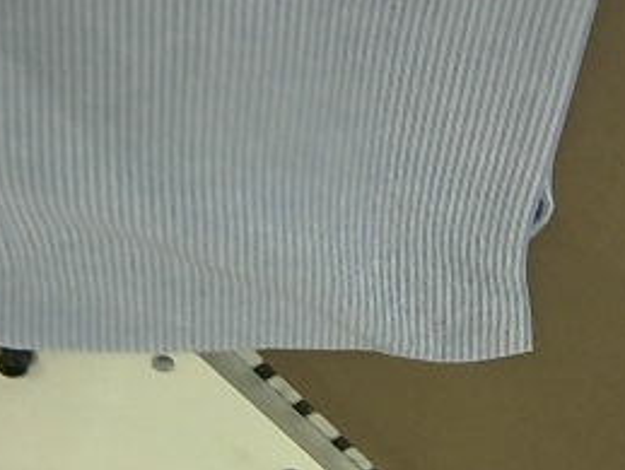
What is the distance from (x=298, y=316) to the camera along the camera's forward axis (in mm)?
315

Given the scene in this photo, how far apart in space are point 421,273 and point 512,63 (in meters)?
0.064

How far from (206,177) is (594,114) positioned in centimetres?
10.3

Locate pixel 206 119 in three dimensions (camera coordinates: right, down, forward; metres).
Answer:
(-0.027, -0.029, 0.281)

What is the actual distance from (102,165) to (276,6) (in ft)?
0.199

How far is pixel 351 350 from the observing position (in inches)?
13.40

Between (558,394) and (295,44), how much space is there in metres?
0.148

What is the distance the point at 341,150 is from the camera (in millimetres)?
283

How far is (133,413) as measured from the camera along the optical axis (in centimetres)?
34.4

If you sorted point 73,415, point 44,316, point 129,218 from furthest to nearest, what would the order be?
point 73,415 > point 44,316 > point 129,218

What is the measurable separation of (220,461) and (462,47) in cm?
16.0

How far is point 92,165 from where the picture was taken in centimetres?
28.4

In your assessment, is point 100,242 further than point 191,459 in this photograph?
No

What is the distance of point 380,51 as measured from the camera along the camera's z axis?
27.0 centimetres

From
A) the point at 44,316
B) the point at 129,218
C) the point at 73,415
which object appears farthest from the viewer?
the point at 73,415

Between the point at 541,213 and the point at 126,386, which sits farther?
the point at 126,386

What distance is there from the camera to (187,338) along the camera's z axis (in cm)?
32.2

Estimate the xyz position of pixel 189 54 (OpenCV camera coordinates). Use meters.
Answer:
(-0.030, -0.044, 0.272)

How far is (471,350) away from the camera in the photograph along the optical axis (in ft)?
1.025

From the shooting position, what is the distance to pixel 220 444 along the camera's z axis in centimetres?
35.0

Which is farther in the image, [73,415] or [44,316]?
[73,415]

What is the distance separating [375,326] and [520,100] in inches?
3.04

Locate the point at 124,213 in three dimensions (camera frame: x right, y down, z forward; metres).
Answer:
(-0.049, -0.006, 0.292)
